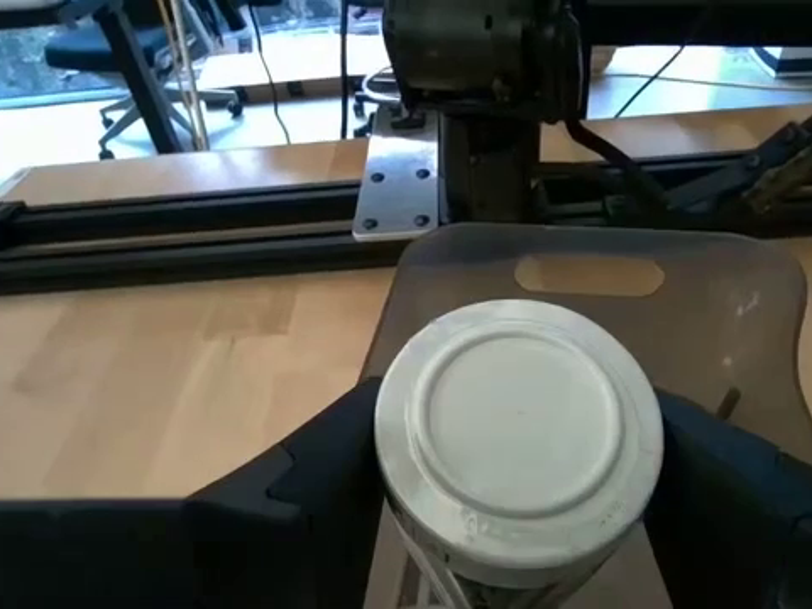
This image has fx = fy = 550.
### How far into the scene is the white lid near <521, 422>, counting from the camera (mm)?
About 81 millimeters

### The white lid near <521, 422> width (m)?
About 0.04 meters

